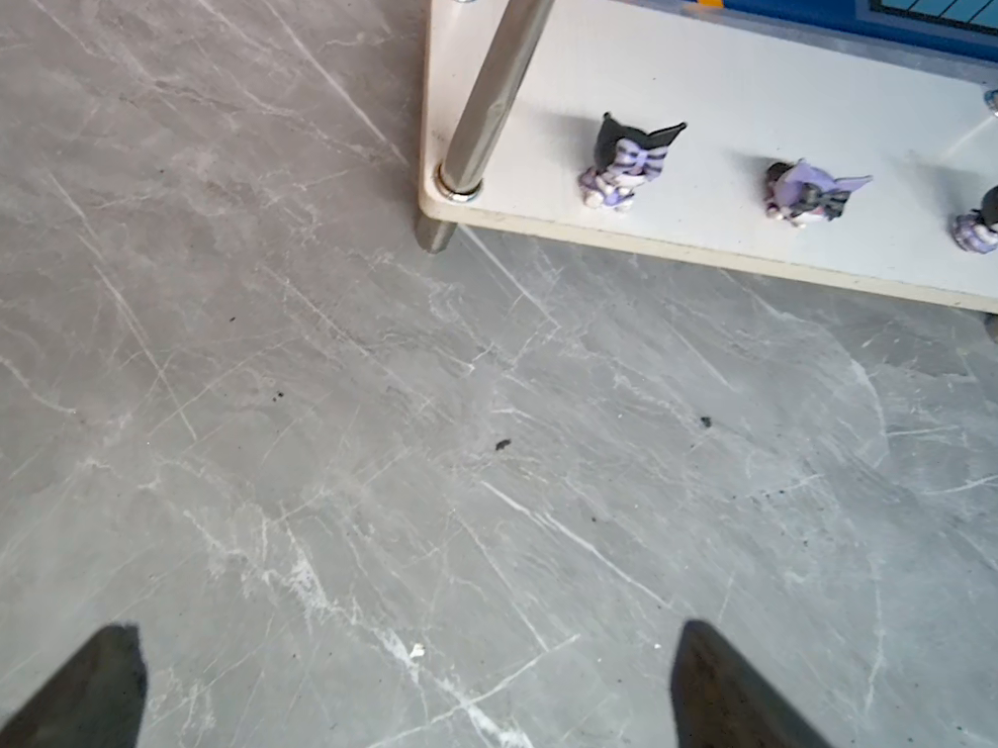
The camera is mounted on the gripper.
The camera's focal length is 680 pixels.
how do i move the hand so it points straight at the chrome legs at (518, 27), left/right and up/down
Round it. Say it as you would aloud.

Two inches right, two inches up.

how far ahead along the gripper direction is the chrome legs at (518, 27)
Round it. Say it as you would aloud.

Ten inches.

